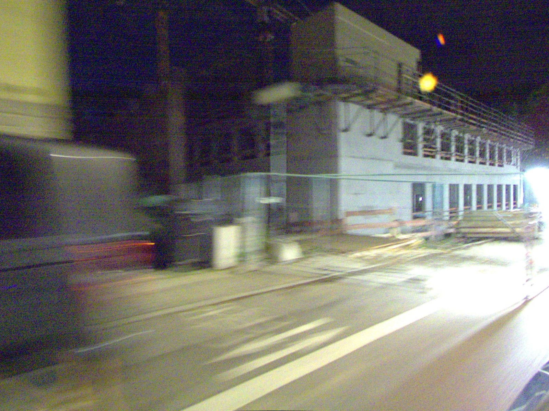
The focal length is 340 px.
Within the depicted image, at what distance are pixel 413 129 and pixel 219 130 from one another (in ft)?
47.4

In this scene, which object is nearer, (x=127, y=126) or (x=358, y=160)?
(x=127, y=126)

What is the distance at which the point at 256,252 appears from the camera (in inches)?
314

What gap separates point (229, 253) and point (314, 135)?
13.8m

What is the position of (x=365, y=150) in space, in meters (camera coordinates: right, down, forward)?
(5.44, -3.15, 20.18)

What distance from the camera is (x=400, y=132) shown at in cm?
2283

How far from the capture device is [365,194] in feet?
66.3

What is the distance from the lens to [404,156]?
76.2ft

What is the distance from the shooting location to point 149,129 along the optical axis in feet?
39.8

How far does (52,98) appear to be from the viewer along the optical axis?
5091 mm

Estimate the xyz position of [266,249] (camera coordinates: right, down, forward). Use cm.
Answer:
(-20, 104, 845)

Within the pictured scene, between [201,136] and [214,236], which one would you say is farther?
[201,136]

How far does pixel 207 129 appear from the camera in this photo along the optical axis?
27389 millimetres

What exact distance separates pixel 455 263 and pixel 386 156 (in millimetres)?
14503

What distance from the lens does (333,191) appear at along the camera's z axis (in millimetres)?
19006

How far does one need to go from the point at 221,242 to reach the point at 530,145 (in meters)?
47.9

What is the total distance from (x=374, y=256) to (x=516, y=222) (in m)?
8.52

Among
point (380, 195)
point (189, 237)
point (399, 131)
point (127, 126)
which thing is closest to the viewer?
point (189, 237)

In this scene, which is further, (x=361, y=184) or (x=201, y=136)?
(x=201, y=136)

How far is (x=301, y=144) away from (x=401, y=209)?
8284 millimetres

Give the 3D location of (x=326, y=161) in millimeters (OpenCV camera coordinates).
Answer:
(2954, -2417, 19202)

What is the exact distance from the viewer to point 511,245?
1156 centimetres

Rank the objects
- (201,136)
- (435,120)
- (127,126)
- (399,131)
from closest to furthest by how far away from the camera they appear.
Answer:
(127,126) < (399,131) < (435,120) < (201,136)
